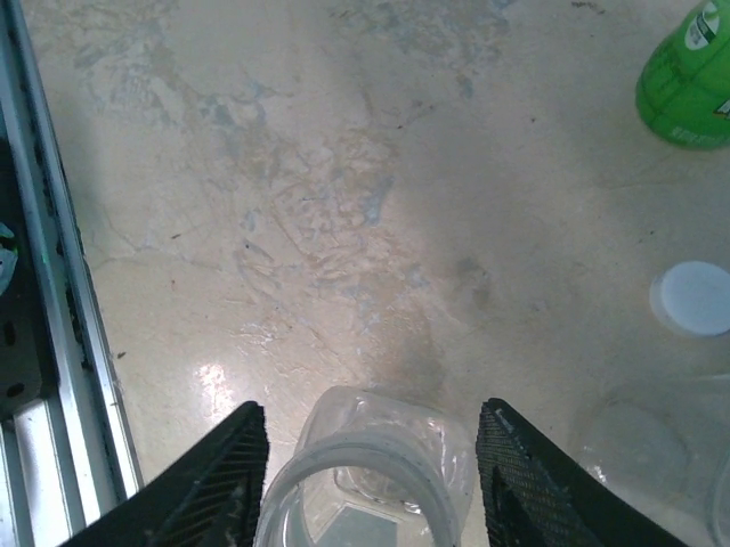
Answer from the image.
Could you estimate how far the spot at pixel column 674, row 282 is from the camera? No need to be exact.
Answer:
Around 9 in.
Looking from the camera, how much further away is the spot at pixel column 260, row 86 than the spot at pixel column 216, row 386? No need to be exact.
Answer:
The spot at pixel column 260, row 86 sits 2 in further back.
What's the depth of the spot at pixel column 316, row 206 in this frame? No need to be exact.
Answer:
That's 11 in.
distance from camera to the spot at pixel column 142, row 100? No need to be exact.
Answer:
The spot at pixel column 142, row 100 sits about 12 in away.
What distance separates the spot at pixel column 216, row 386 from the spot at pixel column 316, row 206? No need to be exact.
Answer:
About 5 in, straight-line.
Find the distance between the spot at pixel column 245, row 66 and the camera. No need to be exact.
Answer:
Close to 12 in.
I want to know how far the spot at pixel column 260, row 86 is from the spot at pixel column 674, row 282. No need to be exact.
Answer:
That's roughly 11 in.
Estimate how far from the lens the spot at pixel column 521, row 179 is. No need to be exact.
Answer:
About 10 in.
